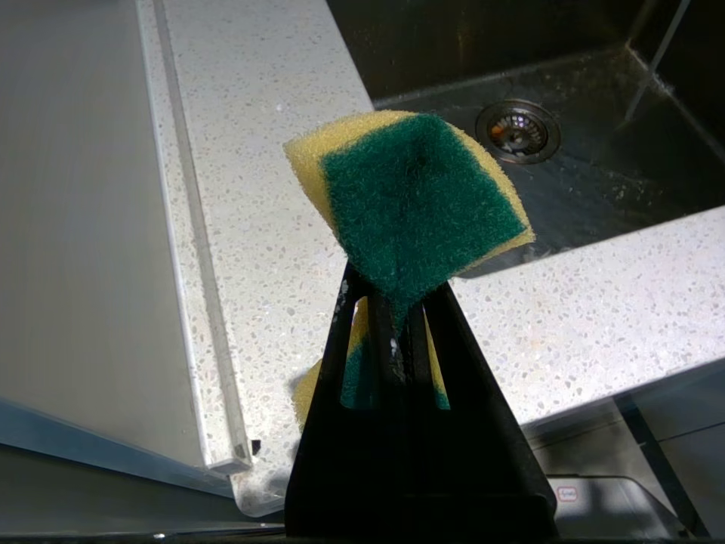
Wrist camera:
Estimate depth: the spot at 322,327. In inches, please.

11.3

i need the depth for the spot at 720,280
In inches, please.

11.6

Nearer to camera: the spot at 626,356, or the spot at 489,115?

spot at 626,356

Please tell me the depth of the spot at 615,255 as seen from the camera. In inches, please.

11.9

